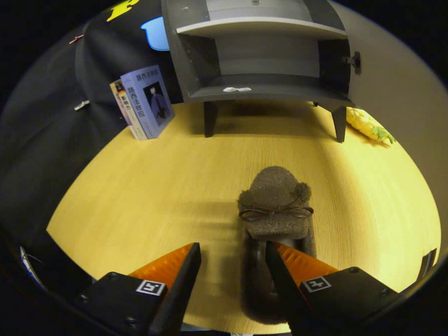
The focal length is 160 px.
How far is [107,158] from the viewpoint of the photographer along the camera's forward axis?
1.505ft

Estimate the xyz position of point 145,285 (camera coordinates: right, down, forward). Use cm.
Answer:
(-4.5, 7.3, 6.0)

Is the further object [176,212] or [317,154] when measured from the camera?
[317,154]

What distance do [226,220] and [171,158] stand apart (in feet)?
0.742

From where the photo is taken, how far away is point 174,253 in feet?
0.380

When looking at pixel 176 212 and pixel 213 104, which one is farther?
pixel 213 104

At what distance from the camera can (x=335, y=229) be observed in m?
0.188

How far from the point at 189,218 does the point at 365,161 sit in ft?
1.278

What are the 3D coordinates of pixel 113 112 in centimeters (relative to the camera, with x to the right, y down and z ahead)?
(-66.7, -39.6, 78.0)

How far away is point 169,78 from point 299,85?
61.6 centimetres

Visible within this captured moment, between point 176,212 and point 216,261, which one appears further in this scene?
point 176,212

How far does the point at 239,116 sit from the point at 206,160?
0.225 m

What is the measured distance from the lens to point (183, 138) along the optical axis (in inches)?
17.47

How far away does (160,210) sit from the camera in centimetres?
27.3

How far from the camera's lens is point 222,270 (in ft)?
0.588

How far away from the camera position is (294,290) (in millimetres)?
61

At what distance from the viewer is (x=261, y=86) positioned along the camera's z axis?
0.335 meters
